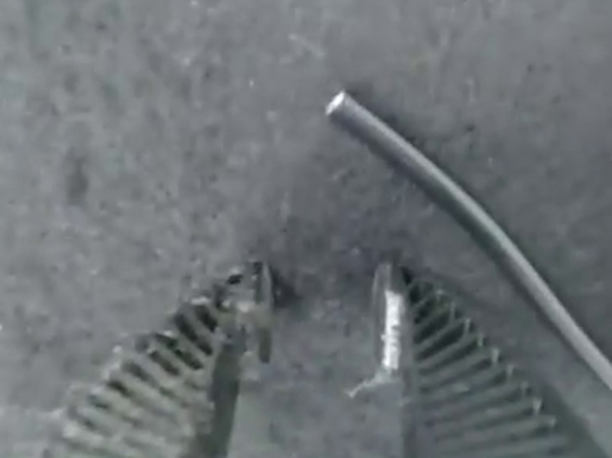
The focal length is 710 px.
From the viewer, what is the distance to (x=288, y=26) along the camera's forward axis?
0.361ft

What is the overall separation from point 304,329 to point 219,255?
0.022 meters

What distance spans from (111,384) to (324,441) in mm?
59

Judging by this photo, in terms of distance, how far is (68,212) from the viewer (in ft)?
0.418

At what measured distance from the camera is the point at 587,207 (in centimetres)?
11.9

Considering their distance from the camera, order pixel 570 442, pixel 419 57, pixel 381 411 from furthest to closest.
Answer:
pixel 381 411, pixel 419 57, pixel 570 442

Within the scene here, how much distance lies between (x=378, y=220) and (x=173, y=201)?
1.41 inches

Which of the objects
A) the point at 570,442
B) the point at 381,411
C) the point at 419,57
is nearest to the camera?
the point at 570,442

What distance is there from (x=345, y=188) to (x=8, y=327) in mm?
70

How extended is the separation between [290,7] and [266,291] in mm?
47

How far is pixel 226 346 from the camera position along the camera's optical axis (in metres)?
0.109

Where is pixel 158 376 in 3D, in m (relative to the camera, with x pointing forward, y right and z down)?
(0.101, -0.020, 0.020)

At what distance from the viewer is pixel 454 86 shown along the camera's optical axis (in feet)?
0.367

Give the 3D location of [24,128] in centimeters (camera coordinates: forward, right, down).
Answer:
(12.1, -4.7, -1.7)

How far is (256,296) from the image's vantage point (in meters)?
0.116

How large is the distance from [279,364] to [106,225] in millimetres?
41

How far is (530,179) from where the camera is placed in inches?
4.63

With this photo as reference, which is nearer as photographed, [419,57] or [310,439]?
[419,57]

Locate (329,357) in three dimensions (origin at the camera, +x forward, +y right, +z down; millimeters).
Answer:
(137, 5, 25)

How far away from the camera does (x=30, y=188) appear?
126 mm

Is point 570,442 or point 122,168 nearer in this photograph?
point 570,442

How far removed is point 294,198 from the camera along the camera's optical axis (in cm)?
12.3
